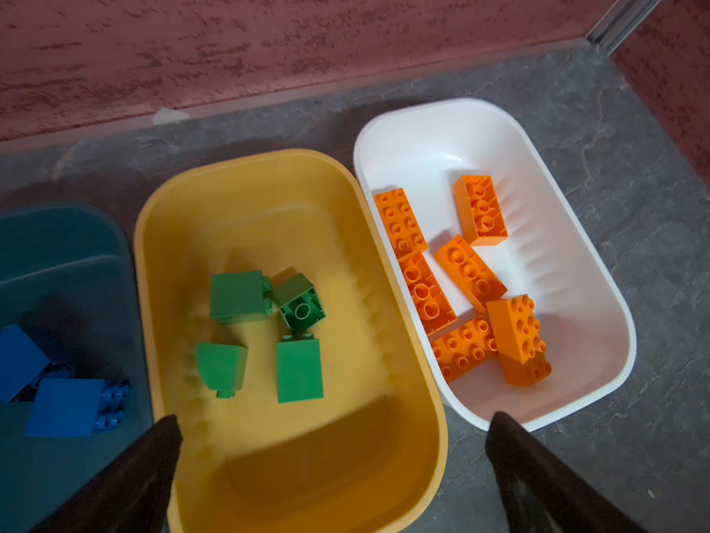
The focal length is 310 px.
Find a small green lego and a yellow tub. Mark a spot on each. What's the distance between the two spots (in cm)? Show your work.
Small green lego: at (295, 296), depth ≈ 24.0 cm
Yellow tub: at (338, 462), depth ≈ 23.3 cm
Offset in the image plane ≈ 11.9 cm
Depth offset = 24.0 - 23.3 = 0.7 cm
Distance = √(offset in the image plane² + depth offset²) = √(11.9² + 0.7²) = 11.9 cm
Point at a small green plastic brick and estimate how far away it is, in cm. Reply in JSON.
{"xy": [221, 360], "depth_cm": 22.0}
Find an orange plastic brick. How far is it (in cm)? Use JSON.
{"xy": [458, 260], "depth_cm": 29.1}
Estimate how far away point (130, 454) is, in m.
0.076
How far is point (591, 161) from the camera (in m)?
0.366
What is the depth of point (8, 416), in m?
0.221
